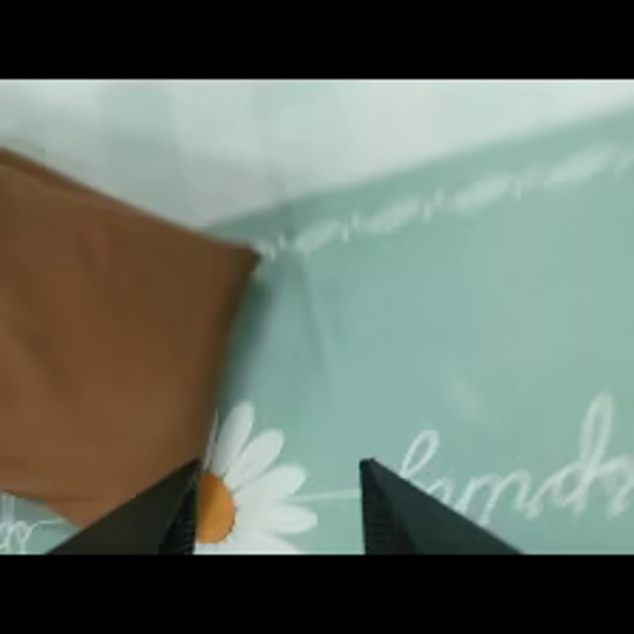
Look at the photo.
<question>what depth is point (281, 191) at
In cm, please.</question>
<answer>It's roughly 28.4 cm from the lens.</answer>
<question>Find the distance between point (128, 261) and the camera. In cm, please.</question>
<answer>Around 32.0 cm.</answer>
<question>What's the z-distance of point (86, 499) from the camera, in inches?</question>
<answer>13.9 in, roughly.</answer>
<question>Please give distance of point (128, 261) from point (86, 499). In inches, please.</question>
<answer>I get 5.2 in.</answer>
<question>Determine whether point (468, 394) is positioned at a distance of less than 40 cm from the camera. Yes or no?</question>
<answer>Yes</answer>
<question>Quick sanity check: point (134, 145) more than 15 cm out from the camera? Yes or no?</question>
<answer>Yes</answer>
